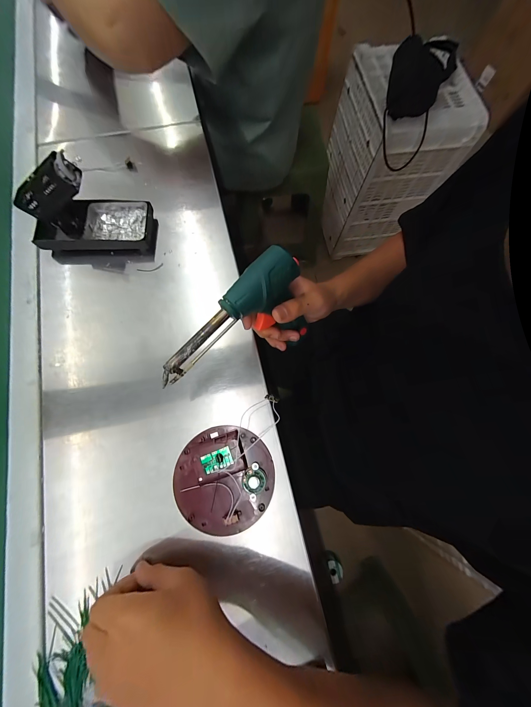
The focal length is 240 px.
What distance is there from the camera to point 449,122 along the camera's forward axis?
2.305ft

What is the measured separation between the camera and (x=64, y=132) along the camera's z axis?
482 millimetres

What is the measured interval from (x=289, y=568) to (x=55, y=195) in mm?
593

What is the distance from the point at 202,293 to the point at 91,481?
11.39 inches

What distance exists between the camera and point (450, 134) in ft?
2.321

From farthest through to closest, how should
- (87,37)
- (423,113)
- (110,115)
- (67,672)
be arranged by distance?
1. (423,113)
2. (110,115)
3. (87,37)
4. (67,672)

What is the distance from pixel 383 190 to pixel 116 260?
0.928 metres

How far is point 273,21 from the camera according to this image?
0.406m

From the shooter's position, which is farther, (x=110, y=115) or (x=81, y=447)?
(x=110, y=115)

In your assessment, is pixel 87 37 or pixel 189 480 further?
pixel 87 37

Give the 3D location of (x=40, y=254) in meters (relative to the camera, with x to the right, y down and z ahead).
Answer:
(-0.350, -0.154, 0.381)

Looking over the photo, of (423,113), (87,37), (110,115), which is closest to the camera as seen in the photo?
(87,37)

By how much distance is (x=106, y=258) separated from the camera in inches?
15.71

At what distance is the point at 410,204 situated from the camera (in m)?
0.950

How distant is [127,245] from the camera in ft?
1.229

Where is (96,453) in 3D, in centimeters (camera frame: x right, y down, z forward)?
(-21.6, 12.8, 31.3)

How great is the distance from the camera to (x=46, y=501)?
0.298 meters

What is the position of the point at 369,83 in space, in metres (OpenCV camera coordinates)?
(0.314, -0.812, 0.734)

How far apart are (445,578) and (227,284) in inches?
36.31

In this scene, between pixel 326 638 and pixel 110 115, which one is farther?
pixel 110 115

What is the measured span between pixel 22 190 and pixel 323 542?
1286 millimetres

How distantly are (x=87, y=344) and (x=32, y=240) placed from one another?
0.177 meters

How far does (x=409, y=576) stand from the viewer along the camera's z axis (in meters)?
0.778
